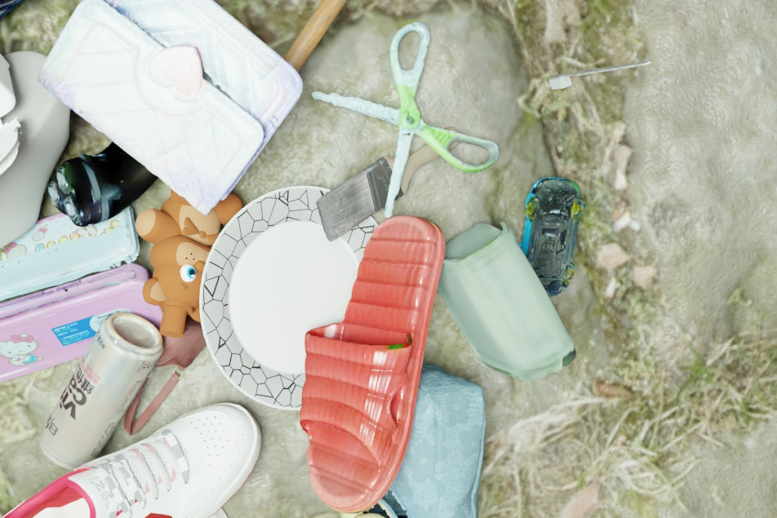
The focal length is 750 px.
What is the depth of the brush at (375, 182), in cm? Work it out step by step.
Edges: (321, 224), (433, 150)
Real size across the line of sight ≈ 11.4 cm
Size in pixels = √((433 − 321)² + (224 − 150)²) = 134 px
Depth = focal length × real size / size in pixels = 750 × 11.4 / 134 = 63.8 cm
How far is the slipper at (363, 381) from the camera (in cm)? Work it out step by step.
Edges: (393, 216), (337, 510)
Real size across the line of sight ≈ 24.0 cm
Size in pixels = √((393 − 337)² + (510 − 216)²) = 299 px
Depth = focal length × real size / size in pixels = 750 × 24.0 / 299 = 60.2 cm
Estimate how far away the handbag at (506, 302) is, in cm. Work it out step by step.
Edges: (458, 233), (542, 377)
Real size across the line of sight ≈ 14.1 cm
Size in pixels = √((542 − 458)² + (377 − 233)²) = 167 px
Depth = focal length × real size / size in pixels = 750 × 14.1 / 167 = 63.3 cm
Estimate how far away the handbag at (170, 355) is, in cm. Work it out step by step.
Edges: (199, 323), (123, 424)
Real size across the line of sight ≈ 11.0 cm
Size in pixels = √((199 − 123)² + (424 − 323)²) = 126 px
Depth = focal length × real size / size in pixels = 750 × 11.0 / 126 = 65.5 cm
